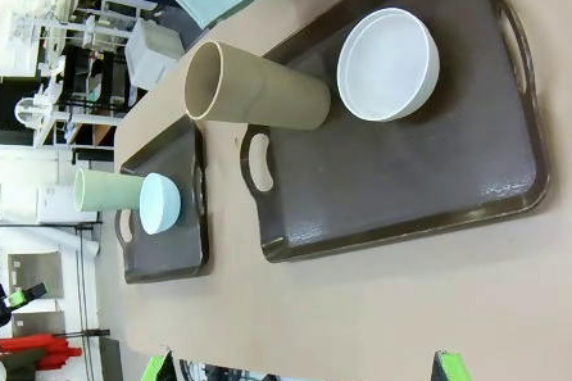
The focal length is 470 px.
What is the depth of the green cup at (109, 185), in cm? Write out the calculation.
Real span ≈ 7.2 cm
Edges: (109, 173), (109, 209)
Span in pixels = 209 - 173 = 36 px
Distance = focal length * real span / span in pixels = 470 * 7.2 / 36 = 94.0 cm
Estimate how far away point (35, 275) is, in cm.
373.0
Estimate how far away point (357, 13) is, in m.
0.512
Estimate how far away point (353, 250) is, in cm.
52.8
